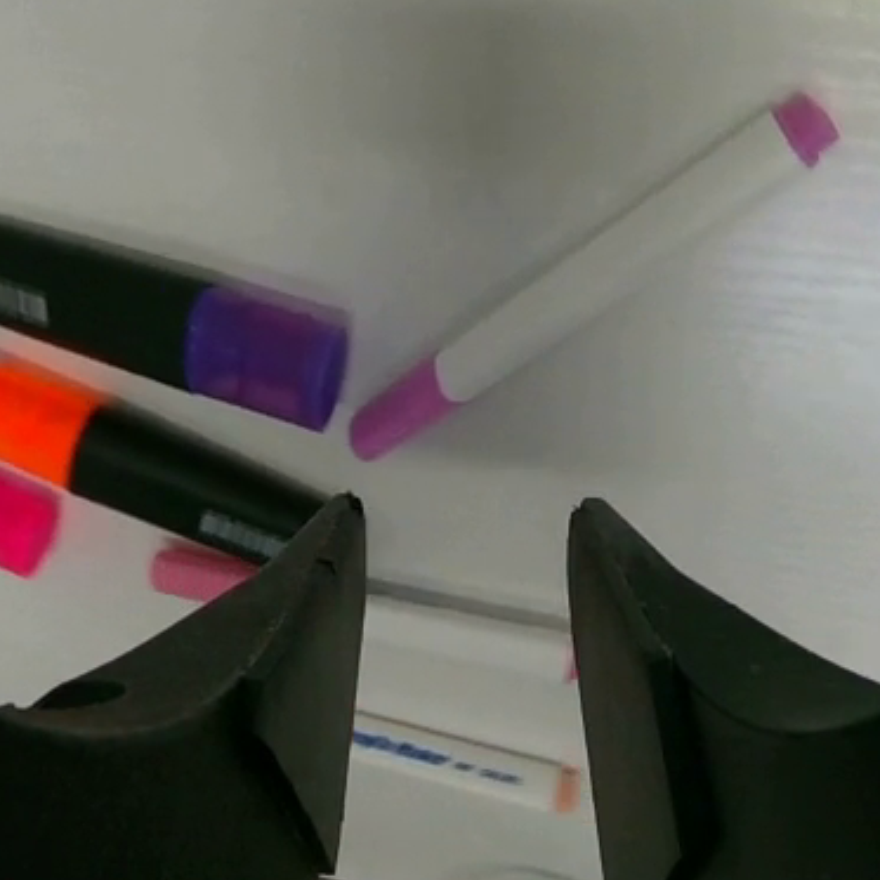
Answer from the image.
From the middle of the image, which direction, left or right, should a sideways sweep go so that it reaches the border having never met the purple cap @ column 265, row 350? right
Suppose the purple cap @ column 265, row 350 were carried across to the other side of the gripper. Would the gripper then be to the left of it, as the camera sees it? yes
